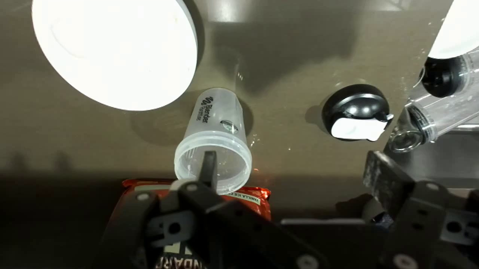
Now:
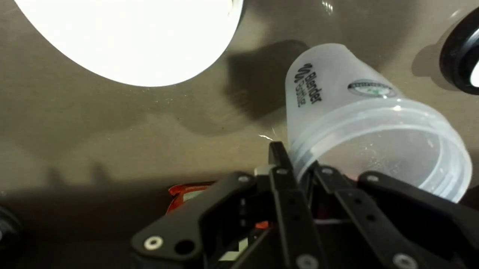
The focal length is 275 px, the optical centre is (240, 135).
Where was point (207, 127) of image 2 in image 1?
[162, 137]
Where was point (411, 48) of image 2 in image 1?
[304, 105]
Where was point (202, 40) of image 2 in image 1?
[166, 87]
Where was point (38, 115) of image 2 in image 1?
[19, 110]
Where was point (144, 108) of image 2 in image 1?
[113, 117]
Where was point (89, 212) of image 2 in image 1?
[45, 195]
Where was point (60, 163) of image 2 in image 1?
[28, 151]
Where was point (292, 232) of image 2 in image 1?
on the gripper
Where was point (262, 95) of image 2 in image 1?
hidden
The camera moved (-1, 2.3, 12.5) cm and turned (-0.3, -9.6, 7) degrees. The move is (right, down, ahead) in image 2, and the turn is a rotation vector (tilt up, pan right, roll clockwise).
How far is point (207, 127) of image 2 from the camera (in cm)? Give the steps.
In image 1: (162, 137)
Lens distortion: small
Without the rotation = (162, 137) rotated by (0.3, 9.6, -7) degrees = (211, 142)
Disparity in y = 142 − 127 = 15 px
Pixels from centre = 142 − 135 = 7 px
Depth = (focal length × move down − pixels from centre × move ahead) ÷ disparity = (275 × 2.3 − 7 × 12.5) ÷ 15 = (632.5 − 87.5) ÷ 15 = 545 ÷ 15 = 36.3 cm
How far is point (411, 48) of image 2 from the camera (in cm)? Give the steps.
In image 1: (304, 105)
Lens distortion: small
Without the rotation = (304, 105) rotated by (0.3, 9.6, -7) degrees = (350, 91)
Disparity in x = 350 − 411 = -61 px
Pixels from centre = 350 − 240 = 110 px
Depth = (focal length × move right − pixels from centre × move ahead) ÷ disparity = (275 × (-1) − 110 × 12.5) ÷ (-61) = (-275 − 1375) ÷ (-61) = -1650 ÷ (-61) = 27.0 cm
